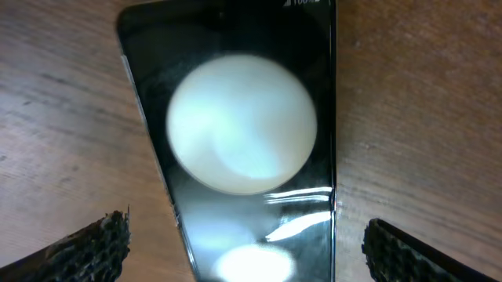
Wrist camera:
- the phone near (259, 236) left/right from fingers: right: 0.2 inches
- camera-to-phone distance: 4.9 inches
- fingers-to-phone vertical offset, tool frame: down: 0.9 inches
